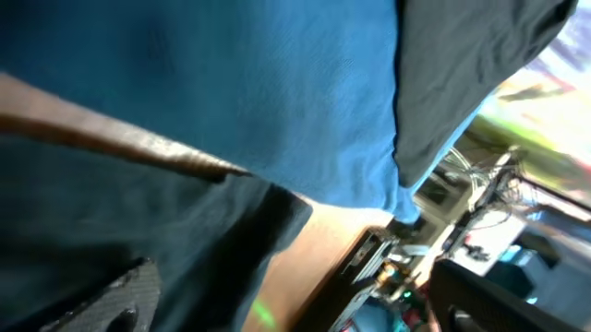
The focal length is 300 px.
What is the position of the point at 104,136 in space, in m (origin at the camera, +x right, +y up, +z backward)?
(-0.046, 0.007, -0.073)

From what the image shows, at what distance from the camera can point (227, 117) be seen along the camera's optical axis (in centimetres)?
8.7

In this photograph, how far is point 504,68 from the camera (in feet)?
0.751

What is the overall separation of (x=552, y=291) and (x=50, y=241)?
10.964 ft

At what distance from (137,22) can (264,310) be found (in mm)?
205

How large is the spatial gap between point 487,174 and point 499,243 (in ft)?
5.768

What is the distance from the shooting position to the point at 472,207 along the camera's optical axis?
3.897ft

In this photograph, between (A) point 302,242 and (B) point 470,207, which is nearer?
(A) point 302,242

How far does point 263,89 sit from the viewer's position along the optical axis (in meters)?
0.091

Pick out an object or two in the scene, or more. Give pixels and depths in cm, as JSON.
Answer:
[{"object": "royal blue garment", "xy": [231, 92], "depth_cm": 8.4}]

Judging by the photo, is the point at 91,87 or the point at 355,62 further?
the point at 355,62

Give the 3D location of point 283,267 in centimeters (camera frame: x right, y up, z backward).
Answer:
(-0.6, -6.8, -19.7)

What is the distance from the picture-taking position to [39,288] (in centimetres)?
8.3

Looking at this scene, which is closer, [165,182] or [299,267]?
[165,182]

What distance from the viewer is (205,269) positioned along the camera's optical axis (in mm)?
134

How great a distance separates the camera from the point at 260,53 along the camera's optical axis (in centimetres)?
8.5

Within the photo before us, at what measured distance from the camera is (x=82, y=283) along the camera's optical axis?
0.300ft

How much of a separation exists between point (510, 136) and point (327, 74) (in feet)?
4.171
